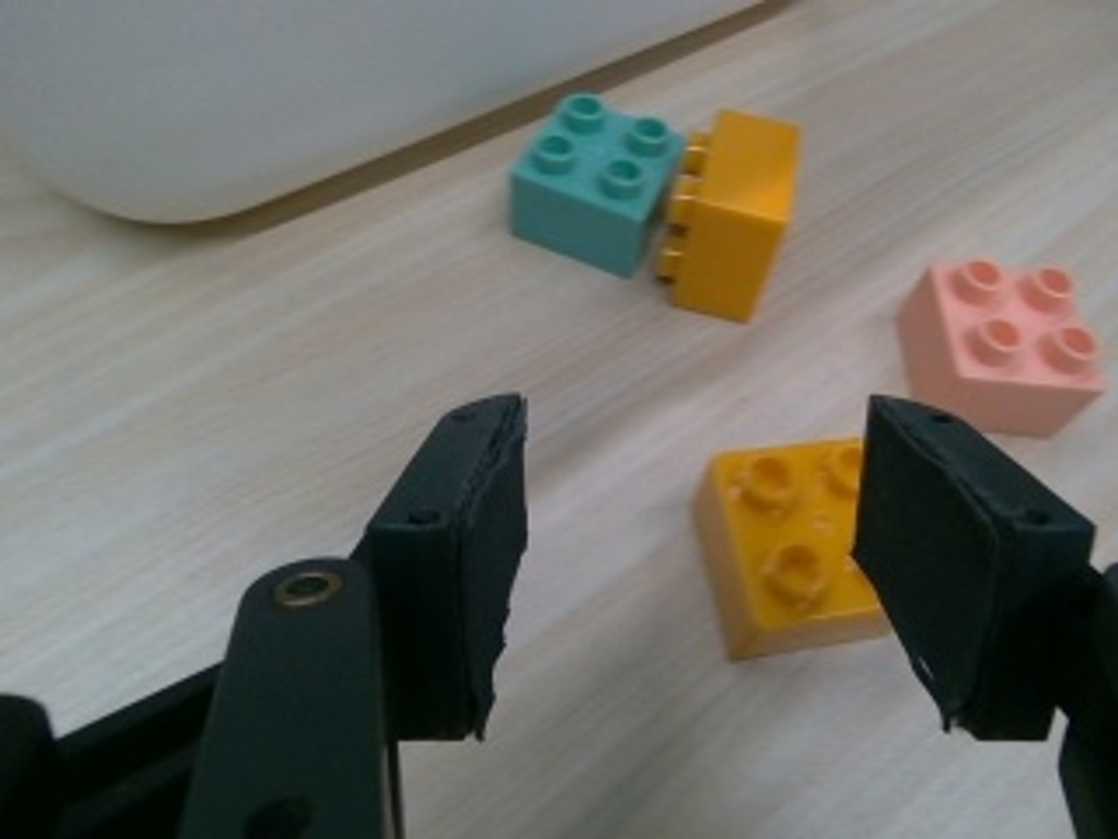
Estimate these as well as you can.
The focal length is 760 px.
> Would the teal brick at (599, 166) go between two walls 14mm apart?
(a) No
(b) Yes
a
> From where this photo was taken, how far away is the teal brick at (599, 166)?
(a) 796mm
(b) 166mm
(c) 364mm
b
